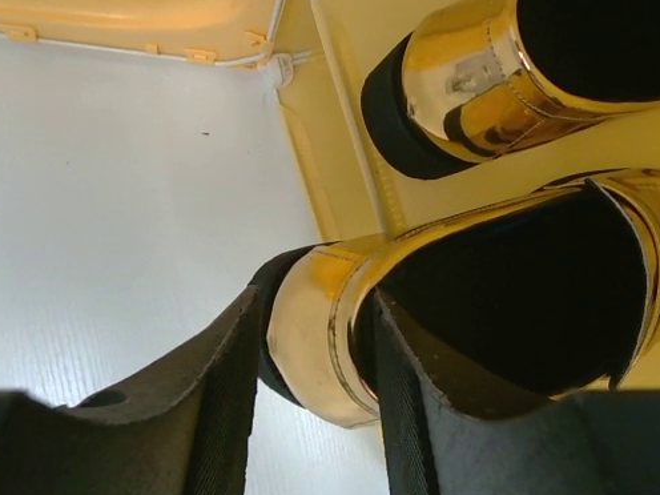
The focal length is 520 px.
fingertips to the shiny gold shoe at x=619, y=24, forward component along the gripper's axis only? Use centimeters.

Roughly 10.9cm.

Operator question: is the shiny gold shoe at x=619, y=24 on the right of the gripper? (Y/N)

Y

